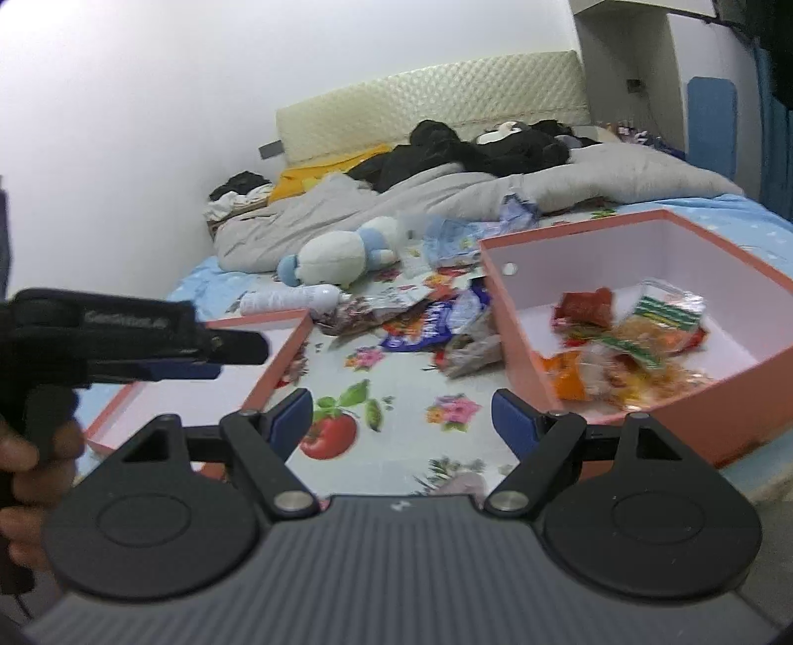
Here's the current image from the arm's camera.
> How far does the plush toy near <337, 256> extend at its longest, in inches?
9.9 in
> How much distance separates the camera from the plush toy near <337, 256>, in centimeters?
65.7 cm
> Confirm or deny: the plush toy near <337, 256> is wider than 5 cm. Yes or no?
yes
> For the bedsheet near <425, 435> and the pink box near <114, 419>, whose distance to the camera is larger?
the pink box
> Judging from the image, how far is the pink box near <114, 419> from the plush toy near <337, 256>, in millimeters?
511 mm
